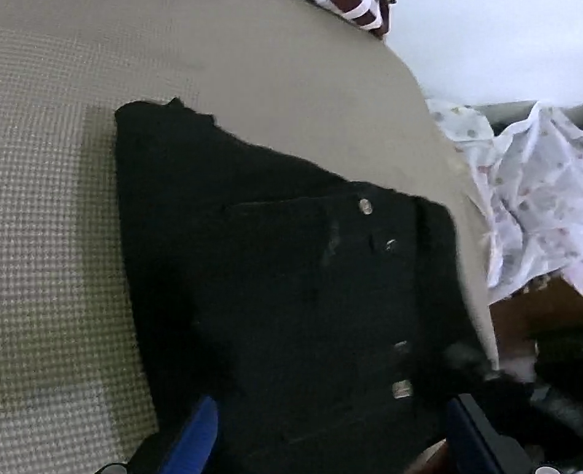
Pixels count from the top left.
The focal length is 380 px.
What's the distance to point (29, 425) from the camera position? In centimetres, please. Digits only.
11.2

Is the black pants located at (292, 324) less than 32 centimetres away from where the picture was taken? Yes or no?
yes

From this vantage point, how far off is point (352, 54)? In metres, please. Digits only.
0.476

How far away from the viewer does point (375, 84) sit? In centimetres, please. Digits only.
49.5

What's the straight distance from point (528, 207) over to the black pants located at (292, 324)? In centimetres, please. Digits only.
101.3

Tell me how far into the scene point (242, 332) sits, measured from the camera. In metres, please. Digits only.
0.176

